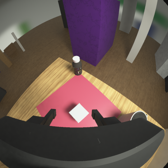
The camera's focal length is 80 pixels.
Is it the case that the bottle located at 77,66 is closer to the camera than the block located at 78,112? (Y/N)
N.
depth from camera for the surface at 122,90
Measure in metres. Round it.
1.10
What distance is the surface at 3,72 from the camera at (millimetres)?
1333
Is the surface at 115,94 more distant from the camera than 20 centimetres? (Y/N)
Y.
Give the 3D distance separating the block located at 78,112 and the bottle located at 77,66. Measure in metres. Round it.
0.20
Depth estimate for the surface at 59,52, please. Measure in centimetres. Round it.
151
